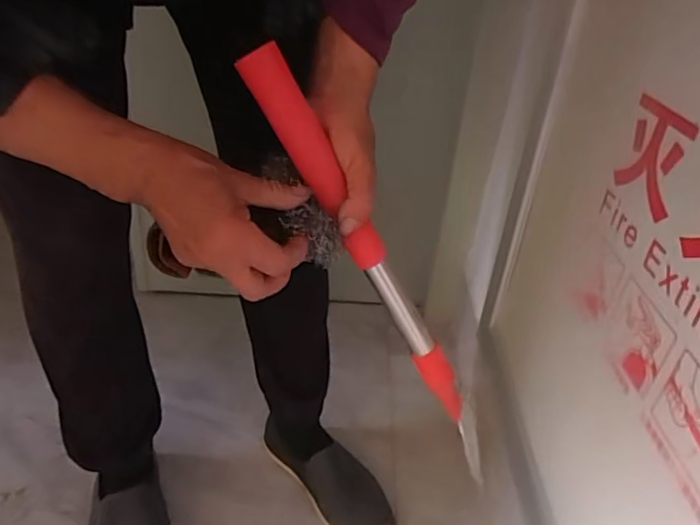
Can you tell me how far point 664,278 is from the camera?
1.238ft

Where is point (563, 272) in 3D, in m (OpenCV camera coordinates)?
(0.215, 0.010, 0.573)

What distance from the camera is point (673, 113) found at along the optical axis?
1.251 ft

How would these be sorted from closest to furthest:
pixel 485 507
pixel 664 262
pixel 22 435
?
1. pixel 664 262
2. pixel 485 507
3. pixel 22 435

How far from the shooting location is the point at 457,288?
90.3 centimetres

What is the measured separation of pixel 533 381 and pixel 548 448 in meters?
0.068

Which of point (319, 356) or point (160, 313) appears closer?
point (319, 356)

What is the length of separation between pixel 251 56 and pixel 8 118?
0.494ft

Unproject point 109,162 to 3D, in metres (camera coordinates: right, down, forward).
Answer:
(-0.150, -0.062, 0.347)

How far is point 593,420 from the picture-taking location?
50.7cm

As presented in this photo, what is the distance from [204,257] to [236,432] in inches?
21.55

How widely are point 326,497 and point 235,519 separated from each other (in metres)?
0.108

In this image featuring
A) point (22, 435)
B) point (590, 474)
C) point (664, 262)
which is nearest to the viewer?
point (664, 262)

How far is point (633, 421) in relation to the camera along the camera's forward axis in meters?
0.475

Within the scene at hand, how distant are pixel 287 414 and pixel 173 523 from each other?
0.171 meters

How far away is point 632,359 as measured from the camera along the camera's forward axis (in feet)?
1.333

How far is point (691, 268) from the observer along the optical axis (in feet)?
1.149

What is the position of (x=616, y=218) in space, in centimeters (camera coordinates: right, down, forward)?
(20.9, -3.4, 44.6)

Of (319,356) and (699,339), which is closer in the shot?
(699,339)

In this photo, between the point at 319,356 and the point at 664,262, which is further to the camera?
the point at 319,356

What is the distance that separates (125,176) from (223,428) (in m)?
0.565

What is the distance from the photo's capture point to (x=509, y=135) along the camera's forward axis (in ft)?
2.679

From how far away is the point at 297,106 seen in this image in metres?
0.383
